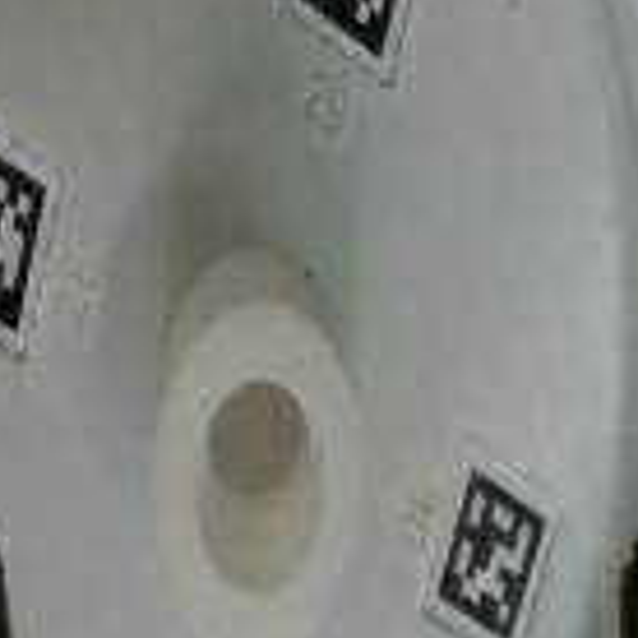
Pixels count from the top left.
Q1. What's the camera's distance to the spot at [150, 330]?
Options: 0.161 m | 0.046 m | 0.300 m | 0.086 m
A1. 0.161 m

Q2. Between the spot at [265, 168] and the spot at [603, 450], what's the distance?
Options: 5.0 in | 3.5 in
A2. 3.5 in

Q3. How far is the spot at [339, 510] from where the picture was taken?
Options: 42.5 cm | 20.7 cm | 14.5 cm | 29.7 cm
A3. 14.5 cm

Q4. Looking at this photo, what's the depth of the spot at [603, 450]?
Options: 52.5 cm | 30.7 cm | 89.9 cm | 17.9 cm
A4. 17.9 cm

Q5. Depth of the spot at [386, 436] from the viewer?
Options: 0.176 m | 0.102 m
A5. 0.176 m

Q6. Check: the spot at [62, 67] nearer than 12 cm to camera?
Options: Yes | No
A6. No

